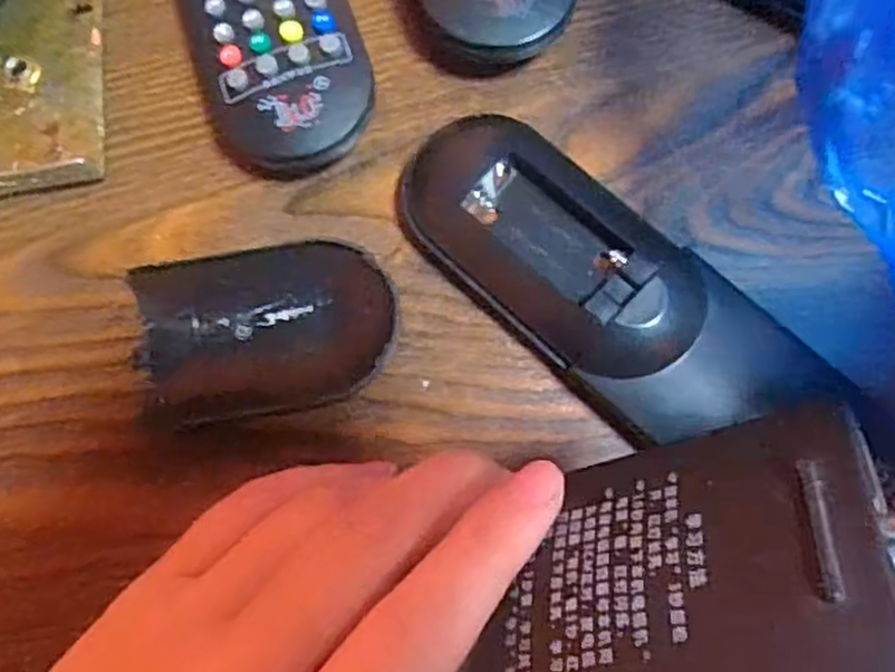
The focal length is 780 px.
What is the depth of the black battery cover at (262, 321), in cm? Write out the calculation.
Edge pixels: (135, 353), (397, 312)
True size ~ 8.0 cm
Size in the image = sqrt((397 - 135)**2 + (353 - 312)**2) = 265 px
Depth = focal length * true size / size in the image = 780 * 8.0 / 265 = 23.5 cm
